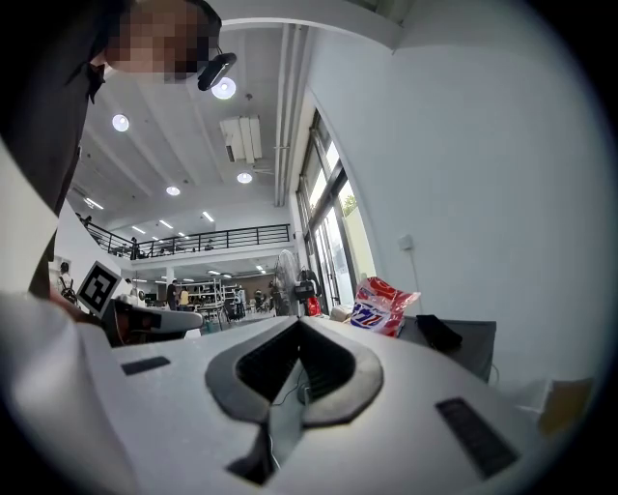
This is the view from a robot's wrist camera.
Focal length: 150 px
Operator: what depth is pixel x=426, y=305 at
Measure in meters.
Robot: around 0.725 meters
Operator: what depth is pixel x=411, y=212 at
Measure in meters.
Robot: around 0.803 meters
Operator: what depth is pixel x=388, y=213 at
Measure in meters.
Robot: around 1.013 meters
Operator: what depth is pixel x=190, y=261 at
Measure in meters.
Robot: around 4.855 meters
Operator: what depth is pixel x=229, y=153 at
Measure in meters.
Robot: around 3.637 meters
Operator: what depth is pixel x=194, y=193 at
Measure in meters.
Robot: around 4.960 meters
